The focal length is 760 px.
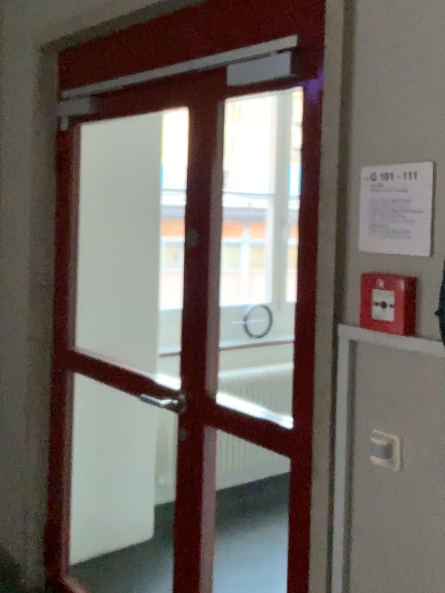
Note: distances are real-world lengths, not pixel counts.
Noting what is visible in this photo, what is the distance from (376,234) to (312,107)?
0.39 metres

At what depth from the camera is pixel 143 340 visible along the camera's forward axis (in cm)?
388

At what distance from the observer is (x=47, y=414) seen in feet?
10.9

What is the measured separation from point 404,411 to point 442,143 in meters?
0.61

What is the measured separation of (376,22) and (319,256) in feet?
1.91

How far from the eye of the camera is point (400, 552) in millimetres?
1805

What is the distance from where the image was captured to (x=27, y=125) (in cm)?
338

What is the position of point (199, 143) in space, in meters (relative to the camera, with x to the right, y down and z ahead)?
(-0.07, -0.50, 2.43)

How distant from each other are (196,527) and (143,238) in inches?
67.8

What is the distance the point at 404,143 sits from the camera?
172 centimetres

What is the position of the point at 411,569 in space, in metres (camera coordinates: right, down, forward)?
(0.43, 0.61, 1.78)

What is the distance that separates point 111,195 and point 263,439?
188 cm

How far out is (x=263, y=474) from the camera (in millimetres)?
4666

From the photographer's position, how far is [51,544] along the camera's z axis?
11.0 ft

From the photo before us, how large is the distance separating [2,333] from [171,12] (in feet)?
5.84

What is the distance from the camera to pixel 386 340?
1.77 metres

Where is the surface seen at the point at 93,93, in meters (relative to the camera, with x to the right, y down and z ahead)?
(-0.50, -0.79, 2.92)

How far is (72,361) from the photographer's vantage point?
311 cm
